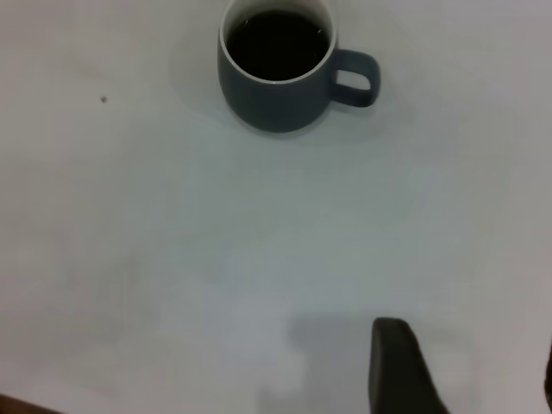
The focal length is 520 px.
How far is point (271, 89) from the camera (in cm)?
37.4
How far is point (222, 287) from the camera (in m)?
0.418
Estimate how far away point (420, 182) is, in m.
0.441
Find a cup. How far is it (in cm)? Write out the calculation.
Position in the image: (271, 105)
Edges: (218, 66), (378, 66)
Apparent span = 378 − 218 = 160 px
Physical span ≈ 12.3 cm
Distance from the camera = focal length × physical span / apparent span = 520 × 12.3 / 160 = 40.0 cm
